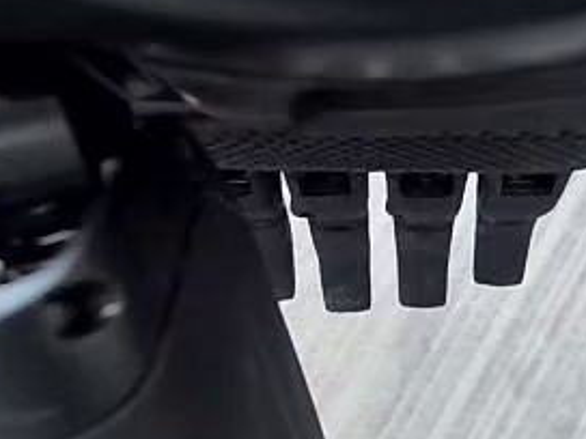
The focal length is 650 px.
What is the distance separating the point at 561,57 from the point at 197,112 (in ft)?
0.13

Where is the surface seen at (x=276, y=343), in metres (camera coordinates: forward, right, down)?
(0.074, -0.002, 0.014)

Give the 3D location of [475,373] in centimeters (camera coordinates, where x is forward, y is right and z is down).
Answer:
(57.9, 16.7, 14.1)

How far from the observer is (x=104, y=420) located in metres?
0.06

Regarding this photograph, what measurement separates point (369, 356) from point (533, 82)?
1.881 feet

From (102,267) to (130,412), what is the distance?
12mm

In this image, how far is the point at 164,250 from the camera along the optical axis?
61 mm

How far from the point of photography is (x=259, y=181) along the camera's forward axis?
131mm

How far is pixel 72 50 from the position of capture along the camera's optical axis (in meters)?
0.06

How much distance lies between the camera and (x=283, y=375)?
0.07 metres

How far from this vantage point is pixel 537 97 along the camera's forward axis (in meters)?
0.07

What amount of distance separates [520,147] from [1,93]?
0.06 m

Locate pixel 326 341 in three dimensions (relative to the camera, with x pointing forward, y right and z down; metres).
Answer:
(0.631, 0.034, 0.118)

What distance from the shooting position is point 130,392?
0.06 meters

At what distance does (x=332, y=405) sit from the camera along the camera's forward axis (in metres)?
0.62

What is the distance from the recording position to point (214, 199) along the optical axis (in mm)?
71
